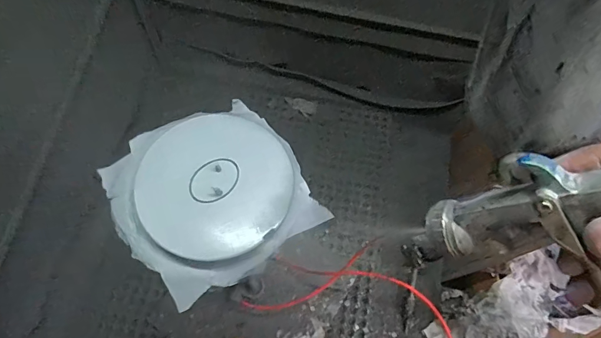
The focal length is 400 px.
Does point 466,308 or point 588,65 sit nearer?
point 588,65

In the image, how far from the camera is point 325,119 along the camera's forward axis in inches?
62.17

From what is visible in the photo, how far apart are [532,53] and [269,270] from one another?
1.242 meters

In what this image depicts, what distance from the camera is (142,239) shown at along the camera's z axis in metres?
0.434

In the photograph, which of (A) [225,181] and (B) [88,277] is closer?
(A) [225,181]

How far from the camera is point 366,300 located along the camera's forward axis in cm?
137.1

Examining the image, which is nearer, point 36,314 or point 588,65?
point 588,65

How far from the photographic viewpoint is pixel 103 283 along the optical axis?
4.339ft

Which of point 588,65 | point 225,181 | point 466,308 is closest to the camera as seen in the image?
point 588,65

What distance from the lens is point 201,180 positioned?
442 mm

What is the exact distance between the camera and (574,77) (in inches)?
6.54

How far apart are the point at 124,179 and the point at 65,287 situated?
41.36 inches

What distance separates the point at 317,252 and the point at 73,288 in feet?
2.663

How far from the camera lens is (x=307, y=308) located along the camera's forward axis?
52.67 inches

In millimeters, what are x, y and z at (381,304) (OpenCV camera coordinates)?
(278, 464, 1364)

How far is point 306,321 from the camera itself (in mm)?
1320

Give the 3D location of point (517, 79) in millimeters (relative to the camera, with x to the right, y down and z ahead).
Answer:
(99, -41, 181)

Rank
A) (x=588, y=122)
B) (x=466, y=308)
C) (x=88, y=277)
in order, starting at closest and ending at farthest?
(x=588, y=122) < (x=466, y=308) < (x=88, y=277)

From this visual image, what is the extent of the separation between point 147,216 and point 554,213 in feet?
1.221

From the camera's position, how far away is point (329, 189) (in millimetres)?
1484

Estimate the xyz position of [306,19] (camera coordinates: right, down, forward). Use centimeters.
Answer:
(1.7, -45.8, 122.0)

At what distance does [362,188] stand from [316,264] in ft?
1.101

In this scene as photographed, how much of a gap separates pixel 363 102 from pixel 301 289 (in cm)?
76.6
